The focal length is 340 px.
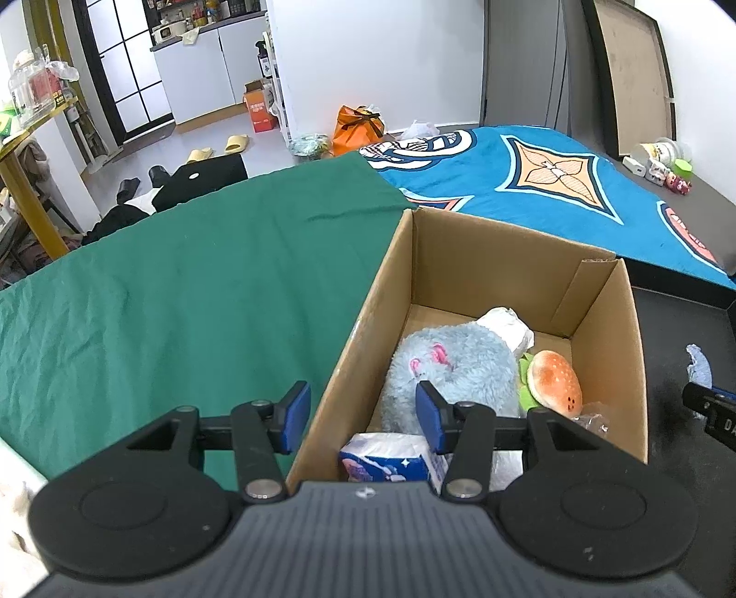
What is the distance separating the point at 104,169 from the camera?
198.4 centimetres

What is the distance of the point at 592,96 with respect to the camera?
486 mm

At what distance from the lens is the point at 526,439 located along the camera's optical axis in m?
0.084

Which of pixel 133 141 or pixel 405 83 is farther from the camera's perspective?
pixel 133 141

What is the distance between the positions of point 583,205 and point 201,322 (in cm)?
47.1

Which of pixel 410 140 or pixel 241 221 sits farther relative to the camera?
pixel 410 140

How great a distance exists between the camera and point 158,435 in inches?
3.01

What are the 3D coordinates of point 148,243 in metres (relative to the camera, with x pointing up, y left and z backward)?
(0.090, 0.307, -0.411)

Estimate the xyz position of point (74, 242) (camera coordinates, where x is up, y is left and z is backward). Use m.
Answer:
(0.281, 1.266, -1.073)

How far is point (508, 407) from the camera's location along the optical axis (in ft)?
0.531

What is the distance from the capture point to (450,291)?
25.4cm

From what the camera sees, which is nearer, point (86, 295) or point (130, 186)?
point (86, 295)

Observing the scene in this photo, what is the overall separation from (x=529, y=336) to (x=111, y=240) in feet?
1.877

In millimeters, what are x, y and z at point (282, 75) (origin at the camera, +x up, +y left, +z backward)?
(965, 341, -1163)

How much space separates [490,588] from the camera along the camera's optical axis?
0.035 m

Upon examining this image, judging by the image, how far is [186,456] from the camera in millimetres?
67

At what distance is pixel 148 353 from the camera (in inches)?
11.35

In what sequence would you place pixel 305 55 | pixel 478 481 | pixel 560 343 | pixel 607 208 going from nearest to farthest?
1. pixel 478 481
2. pixel 560 343
3. pixel 607 208
4. pixel 305 55

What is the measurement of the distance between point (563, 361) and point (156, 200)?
116.4 cm

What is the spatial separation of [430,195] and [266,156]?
4.463 feet

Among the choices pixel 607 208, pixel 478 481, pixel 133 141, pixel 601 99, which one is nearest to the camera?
pixel 478 481

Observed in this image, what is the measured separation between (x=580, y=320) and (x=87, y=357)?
49.2cm

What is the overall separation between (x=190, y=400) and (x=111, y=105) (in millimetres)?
3147
